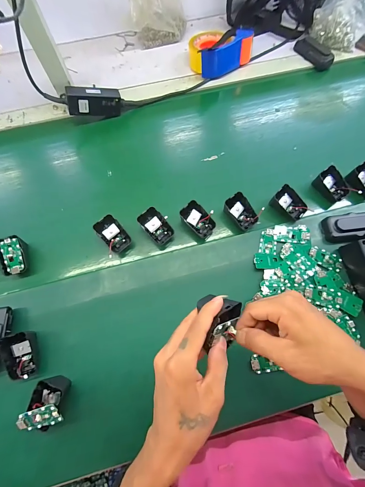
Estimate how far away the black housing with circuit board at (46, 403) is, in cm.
35.7
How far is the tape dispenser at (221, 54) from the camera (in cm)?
60.6
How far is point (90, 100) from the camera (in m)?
0.527
